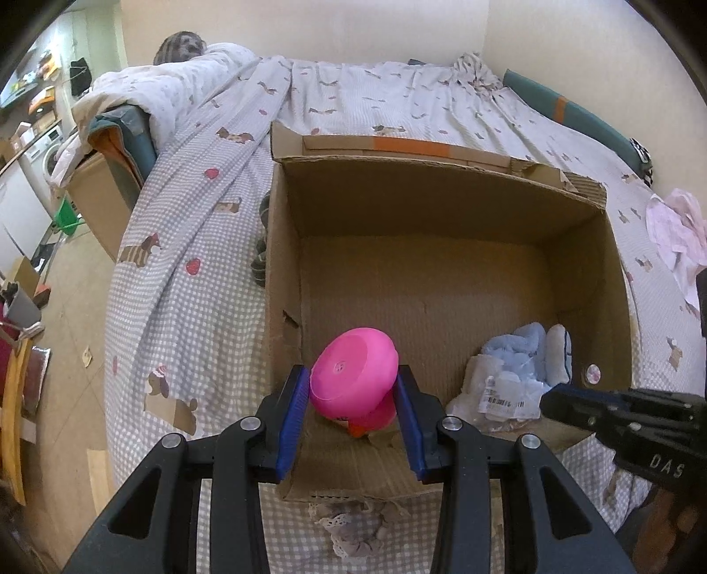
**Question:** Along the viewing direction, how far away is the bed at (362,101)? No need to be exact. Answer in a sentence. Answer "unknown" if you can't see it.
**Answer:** The bed at (362,101) lies at roughly 61 centimeters from the camera.

